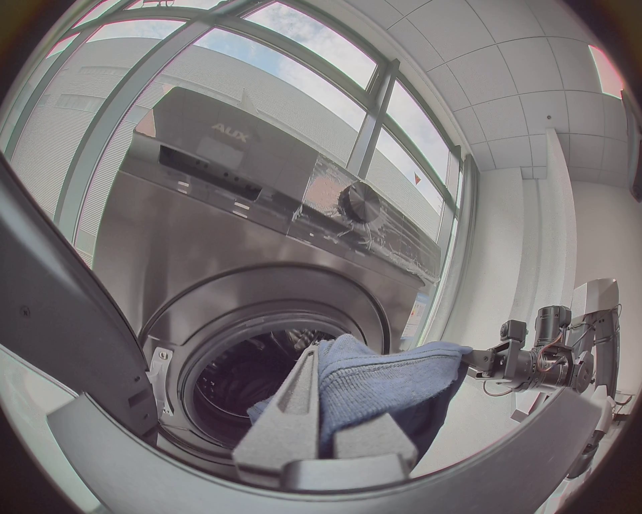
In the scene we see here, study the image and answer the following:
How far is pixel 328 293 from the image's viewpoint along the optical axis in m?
0.242

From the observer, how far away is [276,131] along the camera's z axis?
0.176 metres

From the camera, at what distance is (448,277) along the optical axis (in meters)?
1.779

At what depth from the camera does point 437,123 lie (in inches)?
62.54

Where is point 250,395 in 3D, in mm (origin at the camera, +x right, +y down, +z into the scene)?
(-162, 327, 321)

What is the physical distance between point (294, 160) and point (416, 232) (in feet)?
0.855

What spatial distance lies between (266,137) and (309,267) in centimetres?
16.6

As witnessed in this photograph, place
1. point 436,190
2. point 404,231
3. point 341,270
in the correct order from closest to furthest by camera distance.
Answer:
1. point 341,270
2. point 404,231
3. point 436,190

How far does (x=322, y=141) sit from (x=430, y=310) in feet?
6.771

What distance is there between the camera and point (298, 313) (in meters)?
0.222

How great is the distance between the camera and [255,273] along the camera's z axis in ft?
0.627

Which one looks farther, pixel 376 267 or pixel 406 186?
pixel 406 186

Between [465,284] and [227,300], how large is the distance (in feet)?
8.340

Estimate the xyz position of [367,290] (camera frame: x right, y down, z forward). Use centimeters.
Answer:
(7.4, 5.5, 26.6)

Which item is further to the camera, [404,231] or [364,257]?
[404,231]

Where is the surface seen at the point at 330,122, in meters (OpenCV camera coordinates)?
(0.070, -0.925, 1.024)

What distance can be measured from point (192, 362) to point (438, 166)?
8.175 ft

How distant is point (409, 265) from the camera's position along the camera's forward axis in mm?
299

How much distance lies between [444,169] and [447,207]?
504 mm

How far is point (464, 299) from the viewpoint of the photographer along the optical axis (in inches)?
68.60

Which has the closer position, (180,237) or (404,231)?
(180,237)

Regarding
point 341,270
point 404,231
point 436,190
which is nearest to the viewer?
point 341,270

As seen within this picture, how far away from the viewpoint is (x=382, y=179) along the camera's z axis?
126.0 centimetres
